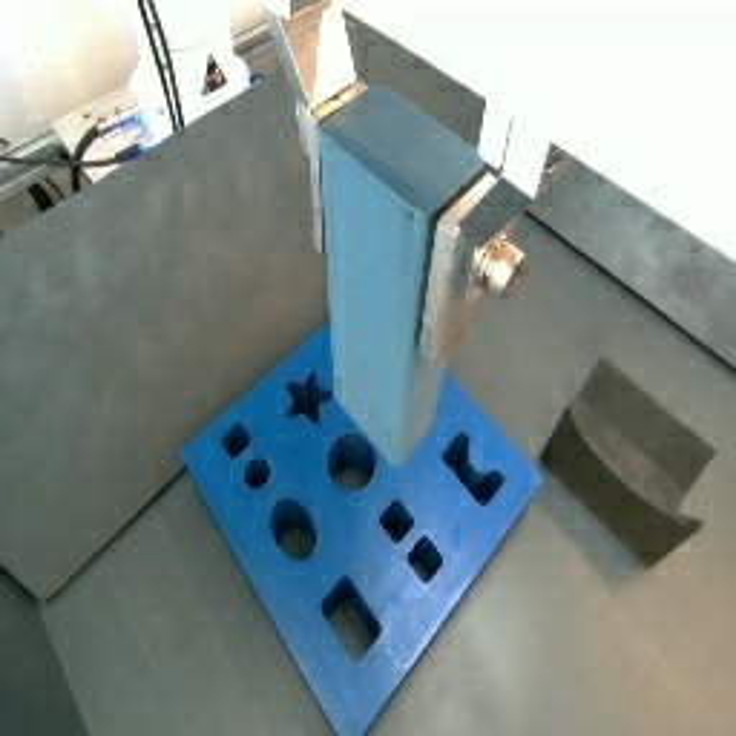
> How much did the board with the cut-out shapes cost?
I can't tell that from a photo.
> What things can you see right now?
I see a blue board with shaped holes, a tall blue-grey block, a dark block with a curved cutout, grey panels, metal brackets and some cables.
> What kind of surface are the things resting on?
A plain grey, flat surface.
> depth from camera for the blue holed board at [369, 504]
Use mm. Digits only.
378
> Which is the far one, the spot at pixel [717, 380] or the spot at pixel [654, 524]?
spot at pixel [717, 380]
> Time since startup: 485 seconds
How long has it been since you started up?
485 seconds.
